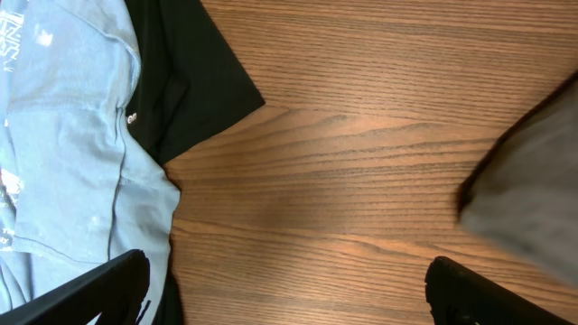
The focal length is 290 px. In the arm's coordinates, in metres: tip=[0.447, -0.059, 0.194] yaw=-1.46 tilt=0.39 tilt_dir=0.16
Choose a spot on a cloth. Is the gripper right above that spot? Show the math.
Cloth: pixel (518, 203)
Going straight down, the gripper lands at: (293, 184)
Offset right in the picture ≈ 0.216 m
Offset up in the picture ≈ -0.015 m
Picture right, in the arm's axes = (cos(yaw), sin(yaw)) = (cos(-1.46), sin(-1.46)) = (0.111, -0.994)
Picture up, in the arm's axes = (-sin(yaw), cos(yaw)) = (0.994, 0.111)
Move = offset right * picture right + offset up * picture up = 0.216 * (0.111, -0.994) + (-0.015) * (0.994, 0.111) = (0.009, -0.216) m
Goal = tip + move = (0.447, -0.059) + (0.009, -0.216) = (0.456, -0.275) m
Distance to move = sqrt(0.009^2 + (-0.216)^2) = 0.216 m
Lined up (within 0.02 m)? 0.216 >= 0.02, so no
